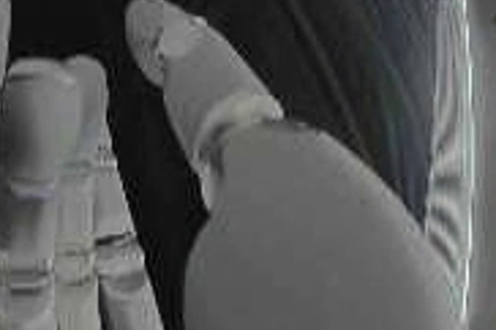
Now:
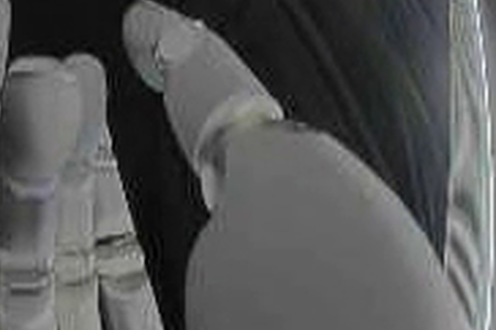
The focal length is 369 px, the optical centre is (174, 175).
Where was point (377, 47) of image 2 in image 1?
[363, 36]
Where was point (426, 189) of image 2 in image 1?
[407, 182]
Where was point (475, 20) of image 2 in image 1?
[463, 16]
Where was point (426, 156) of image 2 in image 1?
[408, 149]
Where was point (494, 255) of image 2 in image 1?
[472, 249]
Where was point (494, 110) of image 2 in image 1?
[477, 106]
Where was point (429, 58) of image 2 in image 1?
[415, 51]
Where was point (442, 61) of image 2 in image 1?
[428, 55]
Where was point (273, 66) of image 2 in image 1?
[258, 46]
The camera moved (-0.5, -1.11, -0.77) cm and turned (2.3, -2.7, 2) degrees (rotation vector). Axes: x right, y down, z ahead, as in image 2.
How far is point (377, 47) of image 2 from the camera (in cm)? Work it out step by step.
Same point in image 1: (363, 36)
Lens distortion: too large to triangulate
Depth ≈ 128.6 cm
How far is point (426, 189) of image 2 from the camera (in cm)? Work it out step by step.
Same point in image 1: (407, 182)
Lens distortion: too large to triangulate
Depth ≈ 144.6 cm
